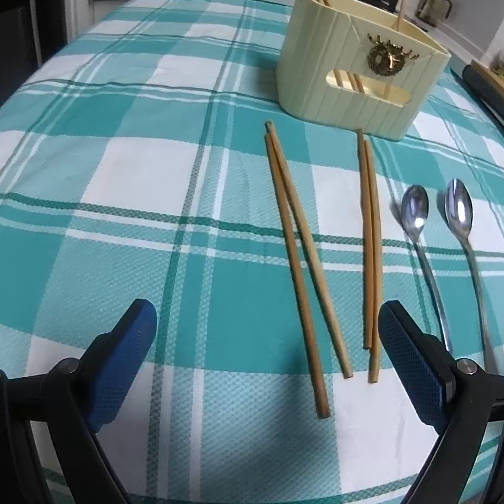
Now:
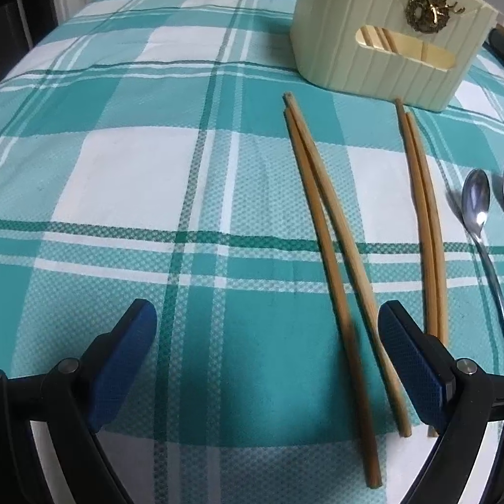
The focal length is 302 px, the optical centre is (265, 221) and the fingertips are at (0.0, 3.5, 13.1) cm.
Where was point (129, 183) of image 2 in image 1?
[144, 180]
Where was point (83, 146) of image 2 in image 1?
[106, 148]
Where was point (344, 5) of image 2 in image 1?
[318, 52]
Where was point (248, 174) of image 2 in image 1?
[234, 181]
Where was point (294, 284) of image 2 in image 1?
[264, 258]
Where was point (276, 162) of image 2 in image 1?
[255, 173]
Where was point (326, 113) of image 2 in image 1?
[298, 138]
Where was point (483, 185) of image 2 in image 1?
[422, 197]
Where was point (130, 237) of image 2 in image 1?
[145, 217]
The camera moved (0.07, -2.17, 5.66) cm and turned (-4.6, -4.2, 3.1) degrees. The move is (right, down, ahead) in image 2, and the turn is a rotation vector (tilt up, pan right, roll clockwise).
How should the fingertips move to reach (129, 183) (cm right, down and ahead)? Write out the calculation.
Same point in image 1: (144, 180)
Lens distortion: large, but it mostly cancels out here
Corrected for the turn = (144, 180) rotated by (4.6, 4.2, -3.1) degrees = (165, 162)
Shift in x = 165 − 129 = 36 px
Pixels from centre = 165 − 265 = -100 px
Depth = (focal length × move right − pixels from centre × move ahead) / shift = (302 × 0.07 − (-100) × 5.66) / 36 = (21.14 − (-566)) / 36 = 587.14 / 36 = 16.3 cm
Right of the camera ≈ -8.0 cm
Down from the camera ≈ -2.2 cm
From the fingertips = (right, down, depth) − fingertips = (-8.0, -2.2, 16.3) − (0.0, 3.5, 13.1) = (-8.0, -5.7, 3.2) cm
Would closing now pinch that exact spot? no
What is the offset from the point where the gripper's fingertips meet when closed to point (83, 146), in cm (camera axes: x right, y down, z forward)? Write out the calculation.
Same point in image 1: (106, 148)
Lens distortion: too large to triangulate
Depth by eye ≈ 17.1 cm
Right of the camera ≈ -12.1 cm
Down from the camera ≈ -5.0 cm
From the fingertips = (right, down, depth) − fingertips = (-12.1, -5.0, 17.1) − (0.0, 3.5, 13.1) = (-12.1, -8.5, 4.0) cm
Would closing now pinch that exact spot? no
